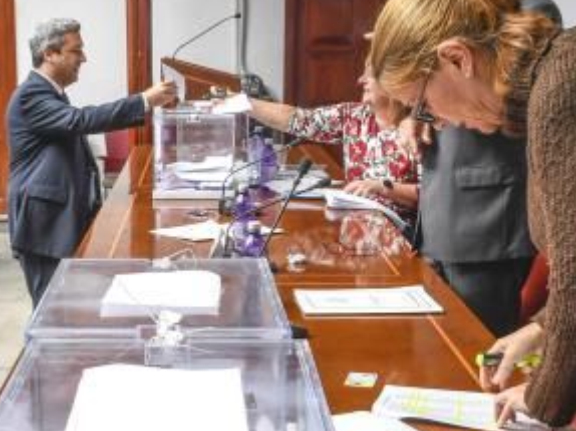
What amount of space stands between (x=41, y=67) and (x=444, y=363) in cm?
249

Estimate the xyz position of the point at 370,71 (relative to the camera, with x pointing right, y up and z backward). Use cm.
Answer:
(12, 22, -179)

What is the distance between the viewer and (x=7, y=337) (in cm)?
537

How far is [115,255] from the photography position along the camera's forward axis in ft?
10.2

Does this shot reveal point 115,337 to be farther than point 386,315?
No

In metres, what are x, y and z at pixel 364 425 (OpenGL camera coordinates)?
(0.12, -0.34, -1.82)

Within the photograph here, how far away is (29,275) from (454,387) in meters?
2.57

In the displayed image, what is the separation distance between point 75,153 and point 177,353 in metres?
2.80

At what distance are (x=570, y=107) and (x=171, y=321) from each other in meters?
0.59

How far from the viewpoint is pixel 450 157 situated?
307cm

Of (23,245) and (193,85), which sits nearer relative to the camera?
(23,245)

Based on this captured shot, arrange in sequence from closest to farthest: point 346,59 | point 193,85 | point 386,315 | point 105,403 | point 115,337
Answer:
point 105,403 → point 115,337 → point 386,315 → point 193,85 → point 346,59

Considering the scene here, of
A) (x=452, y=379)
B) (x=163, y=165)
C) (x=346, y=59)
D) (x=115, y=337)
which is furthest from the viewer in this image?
(x=346, y=59)

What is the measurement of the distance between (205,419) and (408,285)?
5.67ft

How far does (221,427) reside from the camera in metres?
1.11

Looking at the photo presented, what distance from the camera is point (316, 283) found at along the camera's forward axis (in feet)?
9.34

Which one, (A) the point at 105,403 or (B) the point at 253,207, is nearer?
(A) the point at 105,403

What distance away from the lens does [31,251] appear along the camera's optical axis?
4102mm

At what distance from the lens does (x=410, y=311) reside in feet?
8.44

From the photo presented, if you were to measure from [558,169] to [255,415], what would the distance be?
1.82ft

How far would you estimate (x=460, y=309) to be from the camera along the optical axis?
261 cm

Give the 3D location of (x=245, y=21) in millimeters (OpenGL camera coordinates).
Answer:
(-317, 1395, -8323)

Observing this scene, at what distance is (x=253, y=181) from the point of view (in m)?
4.19
